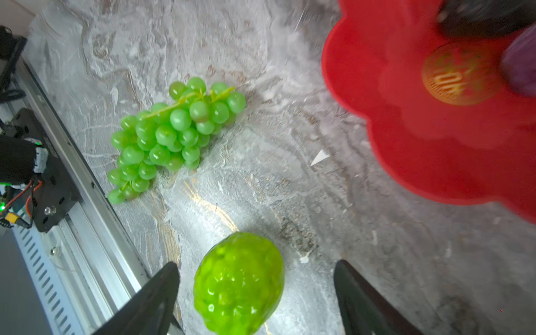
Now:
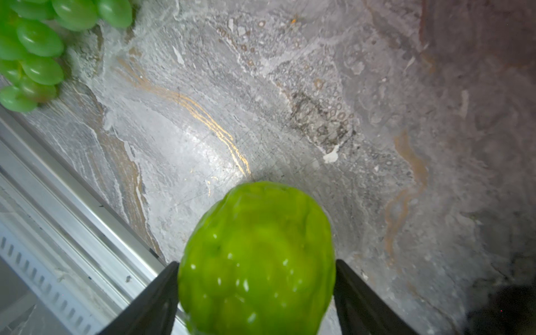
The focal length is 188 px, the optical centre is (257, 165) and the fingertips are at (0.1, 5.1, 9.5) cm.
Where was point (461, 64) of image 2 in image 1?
[369, 216]
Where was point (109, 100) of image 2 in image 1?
[172, 203]
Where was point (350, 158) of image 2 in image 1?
[316, 262]
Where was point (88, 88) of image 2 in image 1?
[161, 194]
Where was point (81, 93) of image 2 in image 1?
[155, 196]
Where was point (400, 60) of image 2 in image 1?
[339, 209]
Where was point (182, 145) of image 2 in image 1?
[213, 238]
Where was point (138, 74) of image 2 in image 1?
[194, 192]
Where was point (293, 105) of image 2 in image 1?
[282, 224]
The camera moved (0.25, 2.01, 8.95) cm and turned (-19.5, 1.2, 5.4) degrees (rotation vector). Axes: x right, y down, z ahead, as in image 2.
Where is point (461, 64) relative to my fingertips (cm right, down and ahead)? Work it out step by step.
In image 1: (369, 216)
Lens distortion: small
Without the rotation = (369, 216) rotated by (19.5, -1.2, -5.4) degrees = (362, 141)
Disparity in x = 362 - 461 = -99 px
Pixels from centre = 362 - 257 = 105 px
Depth = (focal length × move right - pixels from centre × move ahead) / disparity = (188 × 0.25 - 105 × 8.95) / (-99) = (47 - 939.75) / (-99) = -892.75 / (-99) = 9.0 cm
Right of the camera ≈ 9.9 cm
Down from the camera ≈ -4.5 cm
Offset = (right, down, depth) - fingertips = (9.9, -4.5, 9.0) - (0.1, 5.1, 9.5) = (9.8, -9.6, -0.5) cm
Between the fingers? no
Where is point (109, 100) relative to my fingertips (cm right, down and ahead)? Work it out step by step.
In image 1: (172, 203)
Lens distortion: small
Without the rotation = (172, 203) rotated by (19.5, -1.2, -5.4) degrees = (170, 146)
Disparity in x = 170 - 109 = 61 px
Pixels from centre = 170 - 257 = -87 px
Depth = (focal length × move right - pixels from centre × move ahead) / disparity = (188 × 0.25 - (-87) × 8.95) / 61 = (47 - (-778.65)) / 61 = 825.65 / 61 = 13.5 cm
Right of the camera ≈ -10.7 cm
Down from the camera ≈ -4.3 cm
Offset = (right, down, depth) - fingertips = (-10.7, -4.3, 13.5) - (0.1, 5.1, 9.5) = (-10.8, -9.4, 4.0) cm
Between the fingers? no
